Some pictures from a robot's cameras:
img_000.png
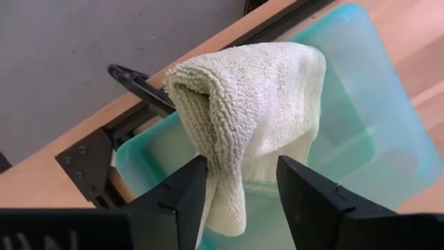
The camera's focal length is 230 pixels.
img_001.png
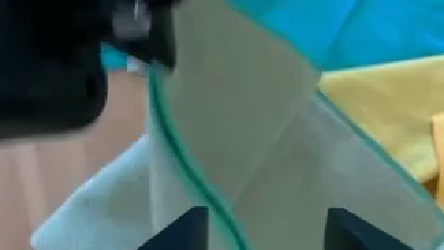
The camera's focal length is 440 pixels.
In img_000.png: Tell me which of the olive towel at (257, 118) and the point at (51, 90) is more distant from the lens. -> point at (51, 90)
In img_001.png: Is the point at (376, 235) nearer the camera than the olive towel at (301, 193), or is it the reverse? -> point at (376, 235)
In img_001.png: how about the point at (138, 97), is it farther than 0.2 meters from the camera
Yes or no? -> yes
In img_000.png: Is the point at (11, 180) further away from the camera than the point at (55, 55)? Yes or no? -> no
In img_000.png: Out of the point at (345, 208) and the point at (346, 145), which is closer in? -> point at (345, 208)
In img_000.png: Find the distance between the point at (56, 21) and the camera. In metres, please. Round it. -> 1.00
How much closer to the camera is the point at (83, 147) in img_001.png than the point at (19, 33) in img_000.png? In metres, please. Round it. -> 0.69
